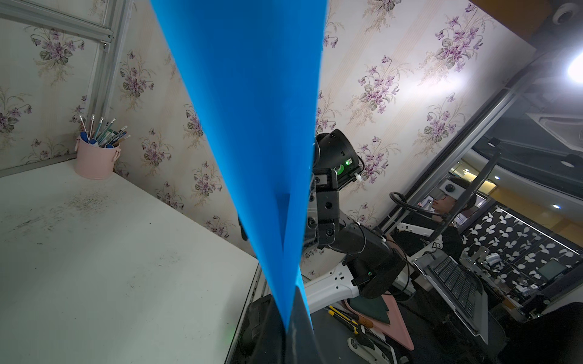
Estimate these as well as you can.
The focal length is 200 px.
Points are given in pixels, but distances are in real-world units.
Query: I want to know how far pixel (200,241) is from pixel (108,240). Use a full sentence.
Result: The distance separating pixel (200,241) and pixel (108,240) is roughly 9.5 inches.
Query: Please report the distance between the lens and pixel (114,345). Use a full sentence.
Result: Pixel (114,345) is at a depth of 15.8 inches.
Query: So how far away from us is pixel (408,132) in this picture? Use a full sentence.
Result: In camera coordinates, pixel (408,132) has a depth of 24.5 inches.
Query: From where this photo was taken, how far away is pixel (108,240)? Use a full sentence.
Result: The z-distance from the camera to pixel (108,240) is 21.3 inches.
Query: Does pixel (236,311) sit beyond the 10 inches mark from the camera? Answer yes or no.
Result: Yes
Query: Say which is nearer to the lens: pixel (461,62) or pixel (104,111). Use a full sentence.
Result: In the comparison between pixel (461,62) and pixel (104,111), the closer to the camera is pixel (461,62).
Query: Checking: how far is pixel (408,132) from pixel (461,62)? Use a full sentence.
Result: The vector from pixel (408,132) to pixel (461,62) has a length of 8.0 inches.
